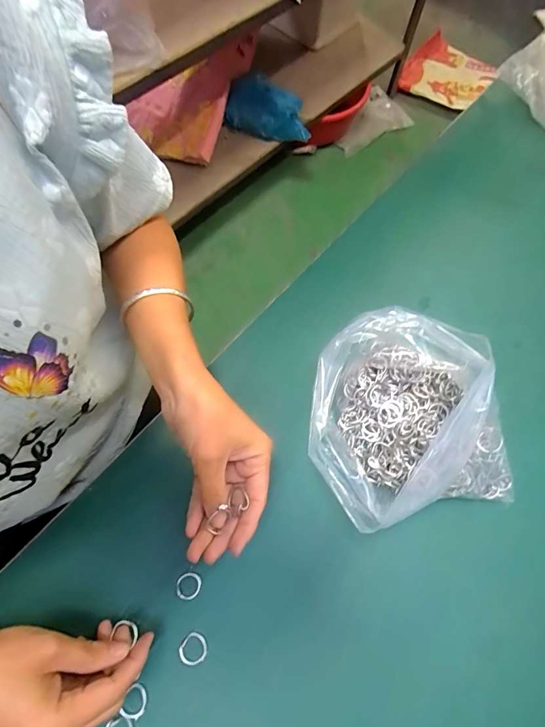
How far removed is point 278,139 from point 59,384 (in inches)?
46.18

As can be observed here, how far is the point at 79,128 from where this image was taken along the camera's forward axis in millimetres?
218

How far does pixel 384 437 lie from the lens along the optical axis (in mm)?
354

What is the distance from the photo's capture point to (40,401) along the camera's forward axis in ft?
0.730

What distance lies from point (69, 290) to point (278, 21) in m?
1.641

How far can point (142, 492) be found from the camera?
34.6 cm

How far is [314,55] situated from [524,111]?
3.593 feet

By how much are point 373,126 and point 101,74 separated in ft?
5.306

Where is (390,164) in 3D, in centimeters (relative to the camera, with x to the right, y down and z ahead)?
(46.2, -77.7, 146.4)

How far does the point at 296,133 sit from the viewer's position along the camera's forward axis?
3.743 ft

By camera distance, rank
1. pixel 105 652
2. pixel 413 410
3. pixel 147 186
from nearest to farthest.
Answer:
pixel 105 652 → pixel 147 186 → pixel 413 410

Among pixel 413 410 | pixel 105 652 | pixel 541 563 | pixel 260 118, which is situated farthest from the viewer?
pixel 260 118

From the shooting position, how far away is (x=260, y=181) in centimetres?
143.2

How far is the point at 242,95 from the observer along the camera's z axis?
114.4 cm

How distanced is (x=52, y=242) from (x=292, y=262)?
99.1 cm

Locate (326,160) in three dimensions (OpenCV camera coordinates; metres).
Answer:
(0.212, -0.799, 1.471)

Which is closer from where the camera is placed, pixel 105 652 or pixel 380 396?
pixel 105 652

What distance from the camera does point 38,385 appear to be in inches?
8.51

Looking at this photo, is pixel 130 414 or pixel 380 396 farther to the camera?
pixel 130 414

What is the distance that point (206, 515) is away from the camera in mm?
274

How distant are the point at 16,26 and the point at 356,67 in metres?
1.537

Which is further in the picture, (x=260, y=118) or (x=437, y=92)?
(x=437, y=92)

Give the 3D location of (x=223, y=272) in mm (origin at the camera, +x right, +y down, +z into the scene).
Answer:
(-156, -290, 1197)
